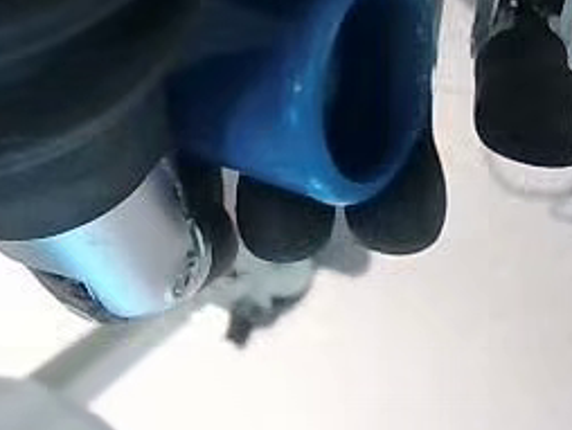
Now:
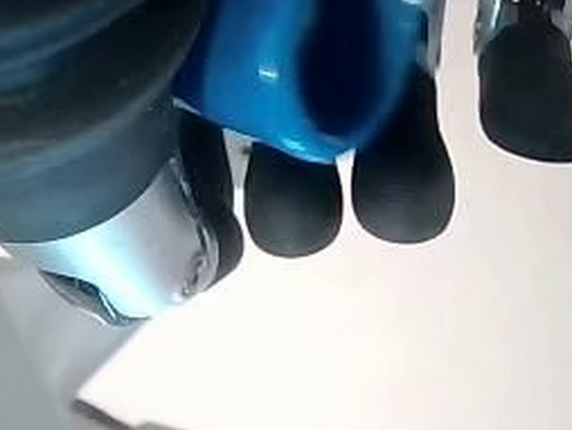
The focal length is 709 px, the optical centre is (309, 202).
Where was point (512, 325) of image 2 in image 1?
out of view
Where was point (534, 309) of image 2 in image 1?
out of view
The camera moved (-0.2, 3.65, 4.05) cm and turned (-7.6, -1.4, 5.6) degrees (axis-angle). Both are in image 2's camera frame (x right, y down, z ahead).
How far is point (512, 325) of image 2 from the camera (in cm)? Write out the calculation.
Same point in image 1: out of view, so can't triangulate
Depth by eye ≈ 77.3 cm
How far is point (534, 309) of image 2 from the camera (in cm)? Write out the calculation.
Same point in image 1: out of view, so can't triangulate
Depth by eye ≈ 75.0 cm
